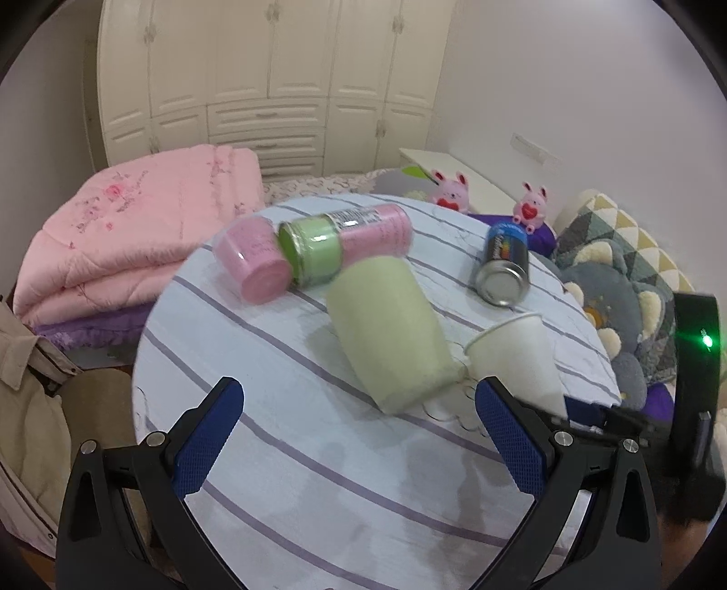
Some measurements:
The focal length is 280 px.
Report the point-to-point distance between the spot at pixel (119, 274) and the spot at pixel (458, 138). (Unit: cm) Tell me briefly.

I'd say 190.5 cm.

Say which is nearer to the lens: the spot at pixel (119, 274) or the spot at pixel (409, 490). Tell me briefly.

The spot at pixel (409, 490) is the nearer one.

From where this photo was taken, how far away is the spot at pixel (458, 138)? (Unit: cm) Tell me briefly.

Looks like 153.1 cm.

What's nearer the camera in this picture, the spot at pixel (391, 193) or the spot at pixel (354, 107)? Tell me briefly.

Closer: the spot at pixel (391, 193)

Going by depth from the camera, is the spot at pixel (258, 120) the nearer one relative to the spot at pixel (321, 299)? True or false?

False.

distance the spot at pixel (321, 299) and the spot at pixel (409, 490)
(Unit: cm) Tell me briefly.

Around 18.8 cm, point to point.

